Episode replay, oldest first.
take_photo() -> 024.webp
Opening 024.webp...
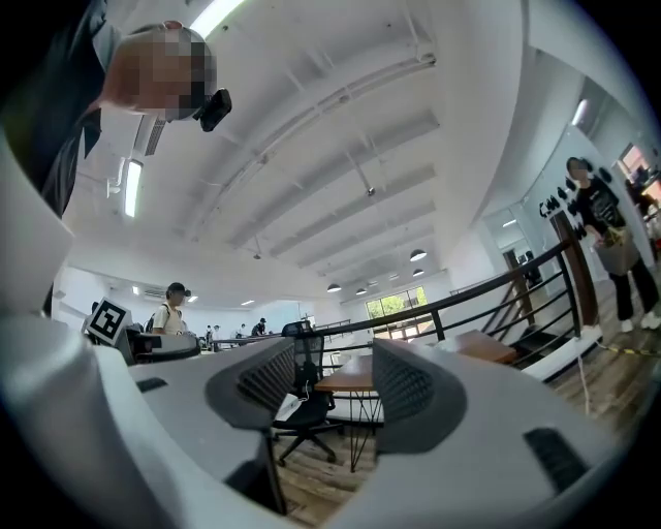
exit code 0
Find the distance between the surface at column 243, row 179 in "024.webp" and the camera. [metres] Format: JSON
{"result_m": 2.30}
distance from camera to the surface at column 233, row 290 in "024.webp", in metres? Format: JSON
{"result_m": 4.77}
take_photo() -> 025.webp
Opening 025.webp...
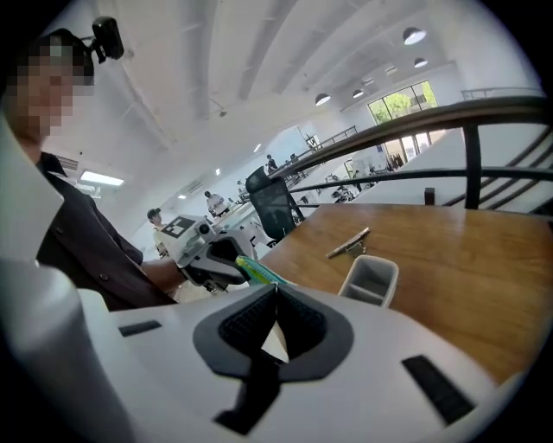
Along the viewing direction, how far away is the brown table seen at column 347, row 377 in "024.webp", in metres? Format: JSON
{"result_m": 0.80}
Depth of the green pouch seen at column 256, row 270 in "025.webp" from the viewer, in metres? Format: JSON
{"result_m": 0.14}
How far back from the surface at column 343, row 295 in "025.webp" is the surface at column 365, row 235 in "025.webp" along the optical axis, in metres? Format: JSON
{"result_m": 0.16}
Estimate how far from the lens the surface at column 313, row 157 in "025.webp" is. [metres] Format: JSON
{"result_m": 0.78}
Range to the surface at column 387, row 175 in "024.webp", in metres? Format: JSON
{"result_m": 3.25}
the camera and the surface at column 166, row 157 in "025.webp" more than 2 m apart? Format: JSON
{"result": true}
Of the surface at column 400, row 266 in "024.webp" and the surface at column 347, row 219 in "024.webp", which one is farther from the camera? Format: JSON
{"result": "surface at column 400, row 266 in \"024.webp\""}
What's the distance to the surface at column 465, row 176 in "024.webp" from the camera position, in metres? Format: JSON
{"result_m": 2.06}
